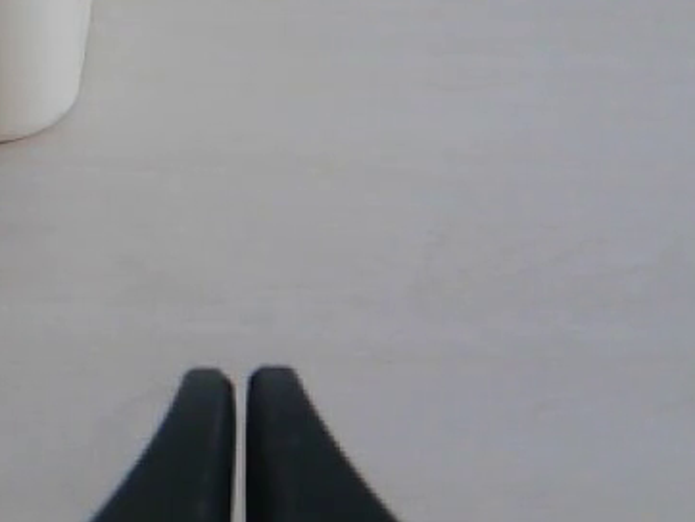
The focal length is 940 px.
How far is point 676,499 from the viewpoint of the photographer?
13.51 inches

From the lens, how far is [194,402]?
0.105m

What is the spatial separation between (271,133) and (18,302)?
0.563 feet

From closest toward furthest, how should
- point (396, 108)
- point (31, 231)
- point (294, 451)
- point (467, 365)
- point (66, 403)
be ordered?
point (294, 451) < point (66, 403) < point (467, 365) < point (31, 231) < point (396, 108)

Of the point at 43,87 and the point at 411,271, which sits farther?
the point at 43,87

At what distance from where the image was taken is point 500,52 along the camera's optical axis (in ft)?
1.936

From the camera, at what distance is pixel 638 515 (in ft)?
1.104

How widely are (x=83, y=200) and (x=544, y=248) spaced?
0.213 meters

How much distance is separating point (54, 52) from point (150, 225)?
0.344 ft

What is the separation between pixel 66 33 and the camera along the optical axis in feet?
1.487

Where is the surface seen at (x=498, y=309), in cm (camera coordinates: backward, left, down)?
(-40.7, -6.2, 2.0)

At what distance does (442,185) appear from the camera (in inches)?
18.61

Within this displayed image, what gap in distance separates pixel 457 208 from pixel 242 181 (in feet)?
0.343

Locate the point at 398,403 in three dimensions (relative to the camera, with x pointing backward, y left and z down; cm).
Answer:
(-36.1, -1.8, 5.3)

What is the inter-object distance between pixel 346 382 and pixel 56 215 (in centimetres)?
15.9

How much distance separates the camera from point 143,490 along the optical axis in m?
0.087

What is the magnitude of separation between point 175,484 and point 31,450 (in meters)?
0.259

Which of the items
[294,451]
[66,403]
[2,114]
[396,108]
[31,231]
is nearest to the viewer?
[294,451]

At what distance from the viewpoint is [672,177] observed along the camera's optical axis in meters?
0.498

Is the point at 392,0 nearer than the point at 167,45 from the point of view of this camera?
No

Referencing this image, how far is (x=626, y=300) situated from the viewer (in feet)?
1.381

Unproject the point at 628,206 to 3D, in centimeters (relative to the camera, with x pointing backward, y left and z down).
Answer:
(-47.5, -13.5, -2.7)

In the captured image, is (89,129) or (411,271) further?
(89,129)
